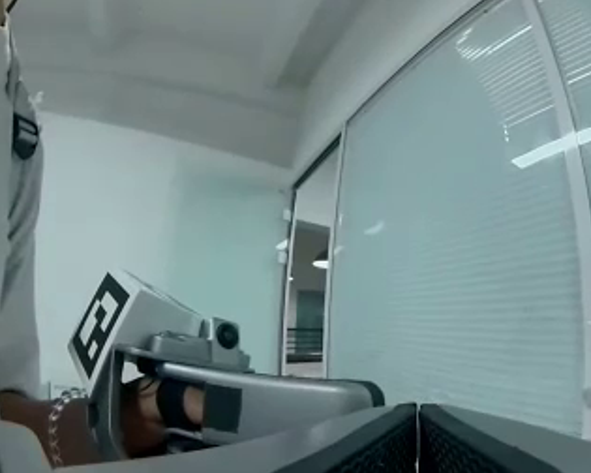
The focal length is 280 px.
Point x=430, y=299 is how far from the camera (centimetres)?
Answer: Roughly 68 cm from the viewpoint.
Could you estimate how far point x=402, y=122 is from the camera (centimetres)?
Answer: It's about 98 cm away.
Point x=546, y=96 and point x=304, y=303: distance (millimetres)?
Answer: Straight line: 1952 mm.
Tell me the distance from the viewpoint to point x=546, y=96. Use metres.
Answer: Maybe 0.44 m.
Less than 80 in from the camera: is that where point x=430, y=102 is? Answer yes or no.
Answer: Yes
